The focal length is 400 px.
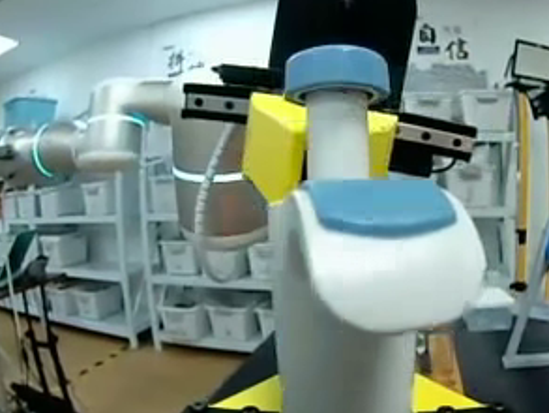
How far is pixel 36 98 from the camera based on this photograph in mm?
3108

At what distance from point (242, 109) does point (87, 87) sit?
12.953ft

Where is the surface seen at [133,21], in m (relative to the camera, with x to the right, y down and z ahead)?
(-1.335, -1.651, 3.161)

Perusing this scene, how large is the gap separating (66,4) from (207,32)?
127.1 cm

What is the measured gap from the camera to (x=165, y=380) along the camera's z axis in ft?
7.125

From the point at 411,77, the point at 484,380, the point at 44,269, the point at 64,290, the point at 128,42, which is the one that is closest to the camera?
the point at 484,380

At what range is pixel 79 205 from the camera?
3185mm

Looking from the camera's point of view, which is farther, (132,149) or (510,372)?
(132,149)

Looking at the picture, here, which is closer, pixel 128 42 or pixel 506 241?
pixel 506 241

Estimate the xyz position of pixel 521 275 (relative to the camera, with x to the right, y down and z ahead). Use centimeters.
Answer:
(128.3, 35.4, 175.8)

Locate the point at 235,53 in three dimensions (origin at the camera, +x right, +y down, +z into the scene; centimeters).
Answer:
(-34.3, -119.1, 294.7)

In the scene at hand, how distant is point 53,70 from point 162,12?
5.225 ft

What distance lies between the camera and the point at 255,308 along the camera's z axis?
2465mm

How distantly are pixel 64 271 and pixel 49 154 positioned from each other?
260.2cm

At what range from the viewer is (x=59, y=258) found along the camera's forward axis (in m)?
2.962

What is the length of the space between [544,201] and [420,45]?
1379 mm

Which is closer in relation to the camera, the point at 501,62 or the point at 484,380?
the point at 484,380

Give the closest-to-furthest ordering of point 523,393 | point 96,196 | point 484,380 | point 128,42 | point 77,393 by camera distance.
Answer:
point 523,393
point 484,380
point 77,393
point 96,196
point 128,42

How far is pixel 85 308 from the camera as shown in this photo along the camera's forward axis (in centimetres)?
296.9

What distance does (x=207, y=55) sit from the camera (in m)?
3.029

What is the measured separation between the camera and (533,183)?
2210 mm

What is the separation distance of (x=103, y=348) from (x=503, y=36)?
367.8cm

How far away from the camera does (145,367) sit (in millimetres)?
2359
